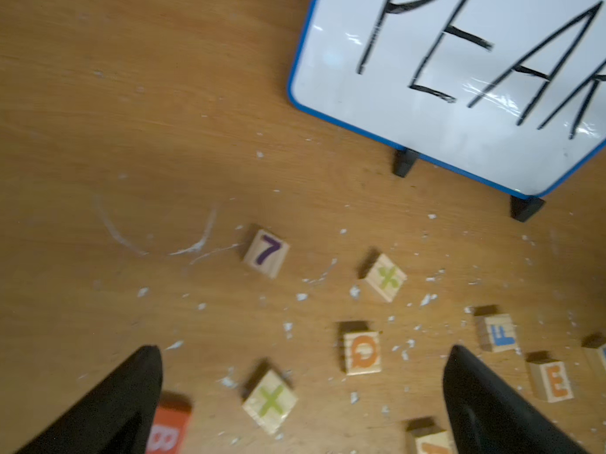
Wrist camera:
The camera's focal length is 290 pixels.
The orange-lettered block located at column 167, row 434 lies roughly 167 millimetres from the fingertips.
The blue-framed whiteboard reading PEAR located at column 488, row 47 lies roughly 270 millimetres from the fingertips.
